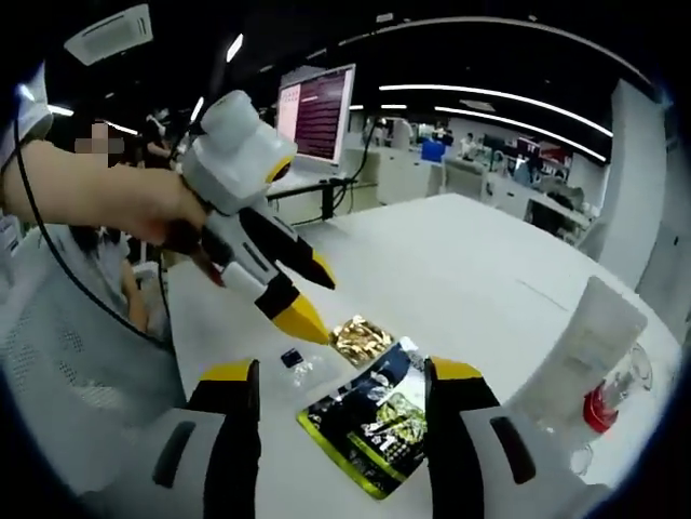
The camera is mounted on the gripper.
Input: Tell me the distance from the viewpoint to the point at (451, 213). I need it in meters. No need to be exact.
Output: Looking through the camera, the point at (451, 213) is about 0.7 metres away.
Input: The point at (435, 88) or the point at (433, 193), which one's closer?
Output: Between the point at (433, 193) and the point at (435, 88), the one that comes first in depth is the point at (433, 193).
Input: The point at (481, 148) closer than 1.7 metres to the lens?
Output: No
Input: How far are the point at (451, 213) and the point at (346, 222) from each other? I need it in meters. No need to be exact.
Output: The 3D distance between the point at (451, 213) and the point at (346, 222) comes to 0.4 metres.
Input: How much depth separates the point at (401, 395) from the point at (346, 222)? I need it in meters. No need to be exact.
Output: From the viewpoint, the point at (346, 222) is farther than the point at (401, 395) by approximately 0.4 metres.
Input: For the log: distance between the point at (401, 395) and the point at (435, 88)? I need it in meters. No need to be exact.
Output: The 3D distance between the point at (401, 395) and the point at (435, 88) comes to 5.6 metres.
Input: Please tell me the depth of the point at (509, 141) as seen from the camera. I need it in meters. No need to be exact.
Output: From the viewpoint of this photo, the point at (509, 141) is 3.5 metres away.
